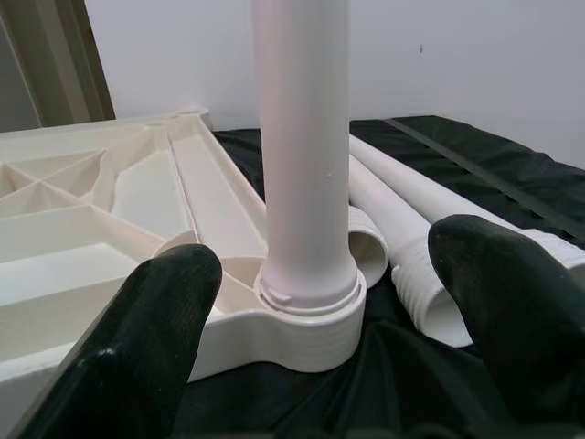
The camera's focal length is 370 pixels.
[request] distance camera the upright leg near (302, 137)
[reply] 13.0 cm
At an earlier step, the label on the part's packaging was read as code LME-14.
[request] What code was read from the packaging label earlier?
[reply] LME-14
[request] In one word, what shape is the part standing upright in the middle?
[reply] Cylindrical
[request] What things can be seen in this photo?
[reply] White tabletop underside, white legs, black sheet, gripper fingers
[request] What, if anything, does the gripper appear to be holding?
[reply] Nothing, its fingers are open
